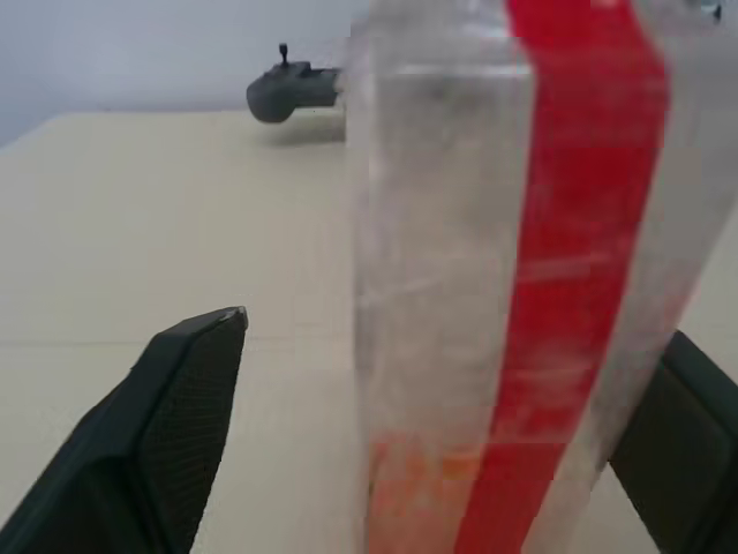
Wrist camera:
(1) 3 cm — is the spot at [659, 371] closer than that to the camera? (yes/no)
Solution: No.
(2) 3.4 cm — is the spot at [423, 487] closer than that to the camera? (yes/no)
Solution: No.
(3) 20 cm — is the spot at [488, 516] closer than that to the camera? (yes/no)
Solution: Yes.
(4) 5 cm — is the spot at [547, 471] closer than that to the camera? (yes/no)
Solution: No.
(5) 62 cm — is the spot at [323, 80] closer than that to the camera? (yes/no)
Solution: Yes.
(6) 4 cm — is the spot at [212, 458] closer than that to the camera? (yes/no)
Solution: No.
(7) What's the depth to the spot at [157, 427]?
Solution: 6.1 cm.
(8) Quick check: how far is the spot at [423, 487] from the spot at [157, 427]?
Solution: 4.6 cm.
